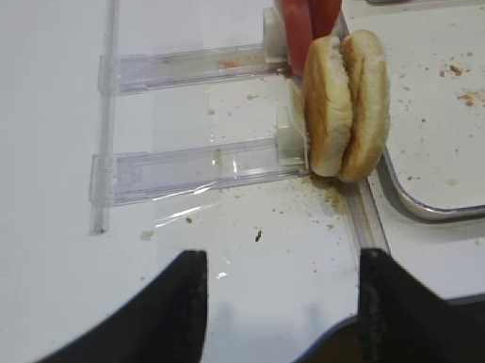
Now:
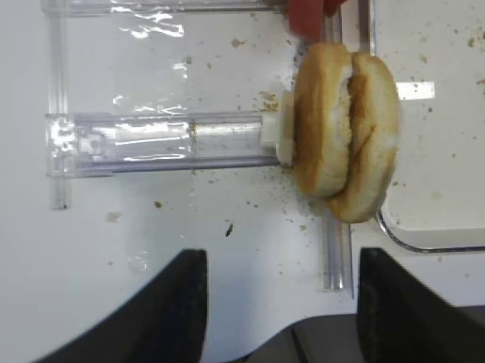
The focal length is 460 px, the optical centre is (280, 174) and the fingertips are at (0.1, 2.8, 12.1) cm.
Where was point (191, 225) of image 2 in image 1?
[221, 235]
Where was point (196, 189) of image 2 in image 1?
[224, 204]
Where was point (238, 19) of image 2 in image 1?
[250, 83]
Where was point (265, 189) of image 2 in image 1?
[288, 198]
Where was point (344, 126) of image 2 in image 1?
[340, 70]
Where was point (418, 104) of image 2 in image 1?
[412, 118]
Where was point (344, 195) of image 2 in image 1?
[352, 144]
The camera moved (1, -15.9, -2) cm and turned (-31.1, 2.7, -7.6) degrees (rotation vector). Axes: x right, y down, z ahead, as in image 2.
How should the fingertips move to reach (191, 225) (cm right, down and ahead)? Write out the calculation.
Same point in image 1: (221, 235)
Lens distortion: small
Without the rotation = (221, 235) rotated by (31.1, -2.7, 7.6) degrees = (202, -38)
Shift in y = -38 - 225 = -263 px
Pixels from centre = -38 - 174 = -212 px
Depth = (focal length · move down - pixels from centre · move ahead) / shift = (460 · (-15.9) - (-212) · (-2)) / (-263) = (-7314 - 424) / (-263) = -7738 / (-263) = 29.4 cm
Right of the camera = (x - centre x) · depth / focal length = (191 - 280) · 29.4 / 460 = -5.7 cm
Down from the camera = (y - centre y) · depth / focal length = (225 - 174) · 29.4 / 460 = 3.3 cm
From the fingertips = (right, down, depth) - fingertips = (-5.7, 3.3, 29.4) - (0.1, 2.8, 12.1) = (-5.8, 0.5, 17.3) cm
Is that point where the fingertips would close? no
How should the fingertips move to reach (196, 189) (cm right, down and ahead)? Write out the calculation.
Same point in image 1: (224, 204)
Lens distortion: small
Without the rotation = (224, 204) rotated by (31.1, -2.7, 7.6) degrees = (207, -75)
Shift in y = -75 - 189 = -264 px
Pixels from centre = -75 - 174 = -249 px
Depth = (focal length · move down - pixels from centre · move ahead) / shift = (460 · (-15.9) - (-249) · (-2)) / (-264) = (-7314 - 498) / (-264) = -7812 / (-264) = 29.6 cm
Right of the camera = (x - centre x) · depth / focal length = (196 - 280) · 29.6 / 460 = -5.4 cm
Down from the camera = (y - centre y) · depth / focal length = (189 - 174) · 29.6 / 460 = 1.0 cm
From the fingertips = (right, down, depth) - fingertips = (-5.4, 1.0, 29.6) - (0.1, 2.8, 12.1) = (-5.5, -1.8, 17.5) cm
Is that point where the fingertips would close? no
